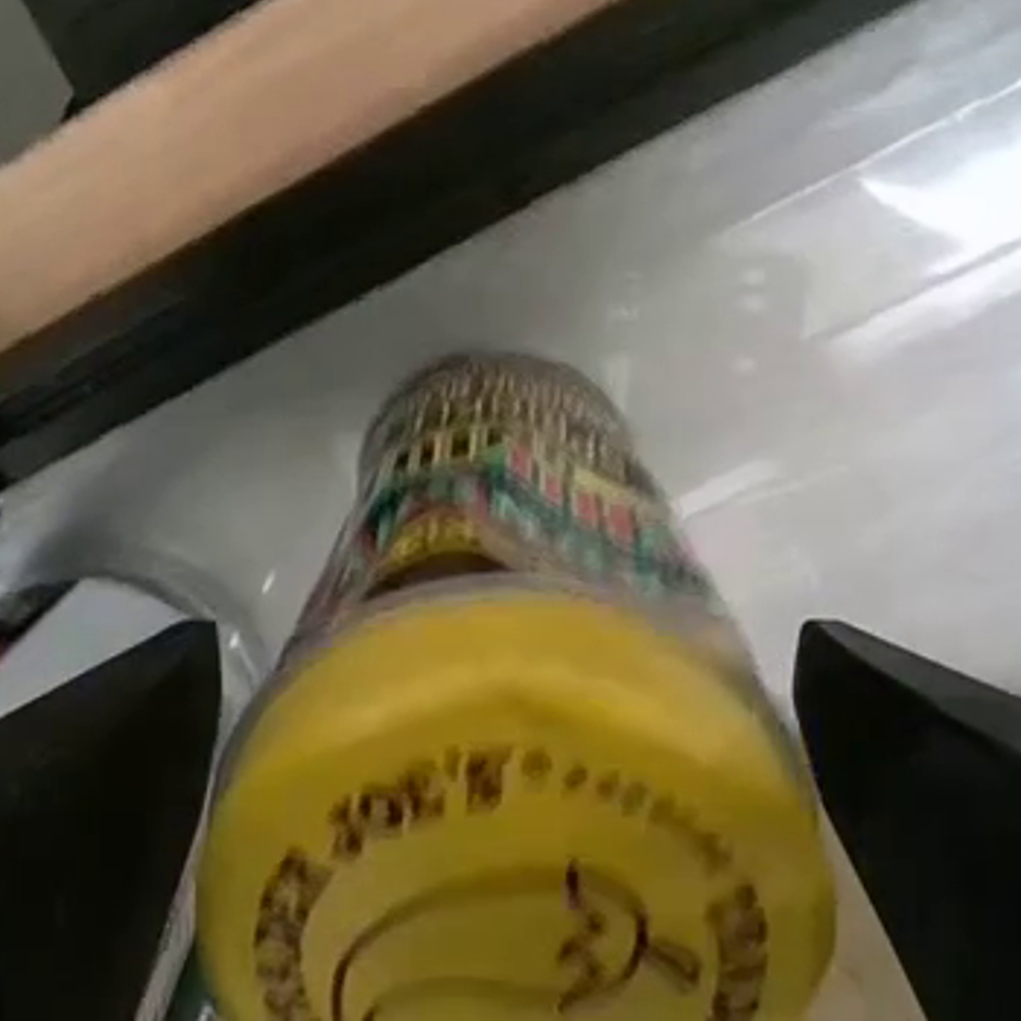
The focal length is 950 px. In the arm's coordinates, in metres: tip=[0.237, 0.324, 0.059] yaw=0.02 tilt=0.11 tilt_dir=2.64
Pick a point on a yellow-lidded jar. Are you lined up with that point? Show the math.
Yellow-lidded jar: at (497, 698)
Spot straight below the gripper: (519, 669)
Error right in the picture ≈ -0.002 m
Error up in the picture ≈ 0.019 m, ignoring height (the point only appears below the landing spot because of the viewpoint)
Picture right, in the arm's axes = (cos(yaw), sin(yaw)) = (cos(0.02), sin(0.02)) = (1.000, 0.020)
Picture up, in the arm's axes = (-sin(yaw), cos(yaw)) = (-0.020, 1.000)
Move = error right × picture right + error up × picture up = -0.002 × (1.000, 0.020) + 0.019 × (-0.020, 1.000) = (-0.002, 0.019) m
Target = tip + move = (0.237, 0.324) + (-0.002, 0.019) = (0.235, 0.343) m
Length of the move = √((-0.002)² + 0.019²) = 0.019 m
Lined up (within 0.02 m)? 0.019 < 0.02, so yes
